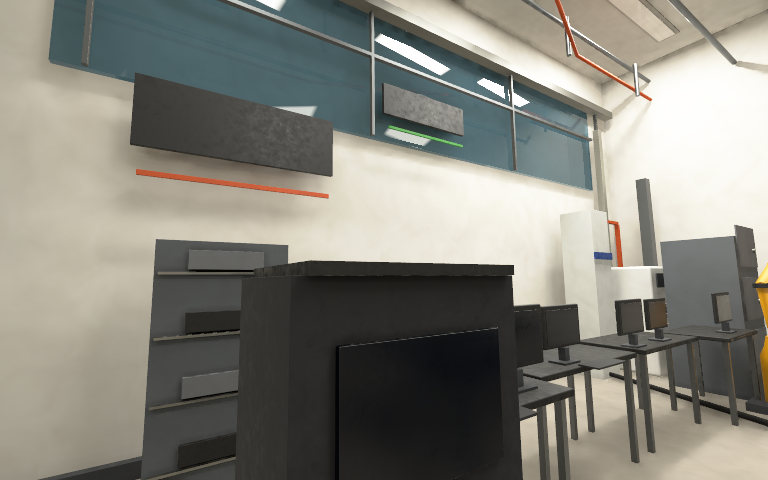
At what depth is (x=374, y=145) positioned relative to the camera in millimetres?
3964

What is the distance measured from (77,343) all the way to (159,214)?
3.415 ft

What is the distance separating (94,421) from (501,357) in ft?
9.514

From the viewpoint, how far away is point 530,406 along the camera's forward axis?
5.277 ft

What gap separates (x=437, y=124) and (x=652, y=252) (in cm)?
435.1

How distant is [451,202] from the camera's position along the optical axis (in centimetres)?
451.5

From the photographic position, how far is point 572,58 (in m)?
6.239

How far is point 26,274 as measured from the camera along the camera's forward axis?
2.348 metres

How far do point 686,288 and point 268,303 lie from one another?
17.431 ft

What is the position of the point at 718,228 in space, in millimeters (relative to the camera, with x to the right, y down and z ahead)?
(5176, -178, 5466)

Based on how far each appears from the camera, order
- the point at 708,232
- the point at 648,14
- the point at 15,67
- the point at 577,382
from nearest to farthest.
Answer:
the point at 15,67 < the point at 577,382 < the point at 648,14 < the point at 708,232

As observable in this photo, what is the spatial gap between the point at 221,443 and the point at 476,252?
3516mm

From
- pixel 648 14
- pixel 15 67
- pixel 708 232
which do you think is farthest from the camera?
pixel 708 232

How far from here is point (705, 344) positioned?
4.158 metres

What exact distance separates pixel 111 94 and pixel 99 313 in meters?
1.648

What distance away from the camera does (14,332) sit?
7.512ft

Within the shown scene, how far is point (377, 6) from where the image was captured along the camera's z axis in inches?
153.76

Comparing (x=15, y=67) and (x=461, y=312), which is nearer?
(x=461, y=312)

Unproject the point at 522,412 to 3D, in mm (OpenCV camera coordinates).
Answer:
(570, 710, 1455)

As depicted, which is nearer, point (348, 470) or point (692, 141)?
point (348, 470)

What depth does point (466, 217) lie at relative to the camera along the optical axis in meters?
4.633

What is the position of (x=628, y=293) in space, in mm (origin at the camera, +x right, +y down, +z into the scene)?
(3551, 777, 5130)

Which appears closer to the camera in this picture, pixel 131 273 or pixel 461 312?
pixel 461 312
